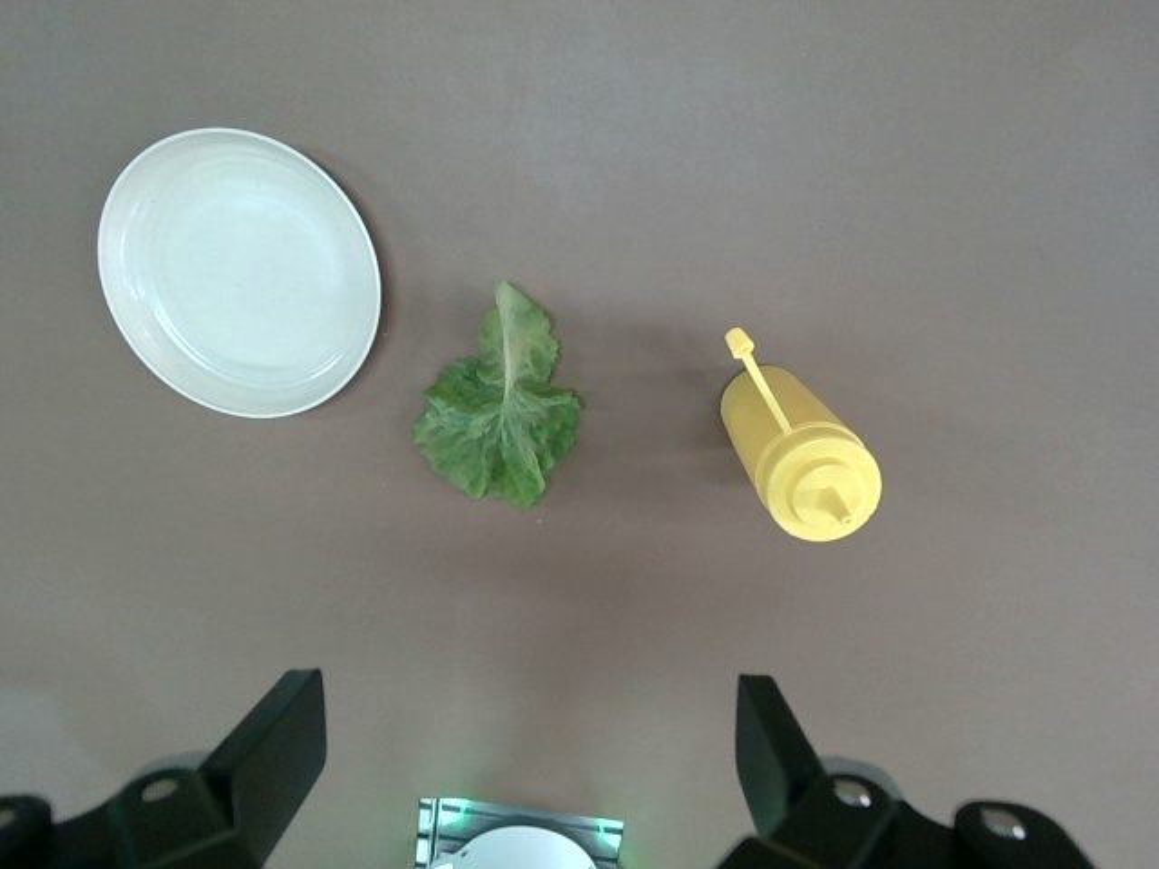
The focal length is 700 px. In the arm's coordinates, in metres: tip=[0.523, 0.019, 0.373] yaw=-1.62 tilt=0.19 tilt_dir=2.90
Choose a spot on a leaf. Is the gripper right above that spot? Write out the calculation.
Leaf: at (497, 426)
Spot straight below the gripper: (581, 366)
Offset right in the picture ≈ -0.063 m
Offset up in the picture ≈ -0.040 m
Picture right, in the arm's axes = (cos(yaw), sin(yaw)) = (cos(-1.62), sin(-1.62)) = (-0.049, -0.999)
Picture up, in the arm's axes = (-sin(yaw), cos(yaw)) = (0.999, -0.049)
Move = offset right * picture right + offset up * picture up = -0.063 * (-0.049, -0.999) + (-0.040) * (0.999, -0.049) = (-0.037, 0.065) m
Target = tip + move = (0.523, 0.019) + (-0.037, 0.065) = (0.486, 0.084) m
Length of the move = sqrt((-0.037)^2 + 0.065^2) = 0.075 m
Lined up (within 0.02 m)? 0.075 >= 0.02, so no
